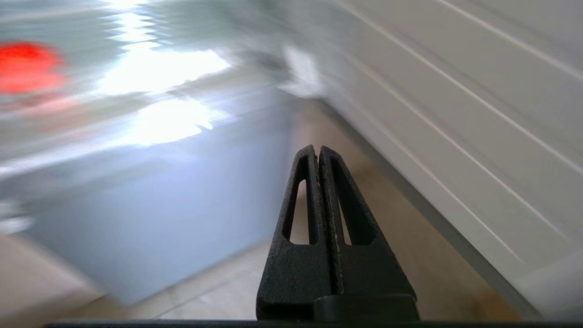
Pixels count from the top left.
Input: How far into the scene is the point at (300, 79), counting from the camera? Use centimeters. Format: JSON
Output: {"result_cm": 50.5}
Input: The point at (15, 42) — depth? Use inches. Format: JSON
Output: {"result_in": 15.2}
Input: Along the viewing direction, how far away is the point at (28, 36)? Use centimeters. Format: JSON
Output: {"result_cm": 41.1}
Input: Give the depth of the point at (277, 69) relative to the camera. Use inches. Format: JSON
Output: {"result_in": 22.5}
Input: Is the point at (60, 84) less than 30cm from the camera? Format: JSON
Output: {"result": false}
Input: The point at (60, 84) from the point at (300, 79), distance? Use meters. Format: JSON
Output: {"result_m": 0.387}
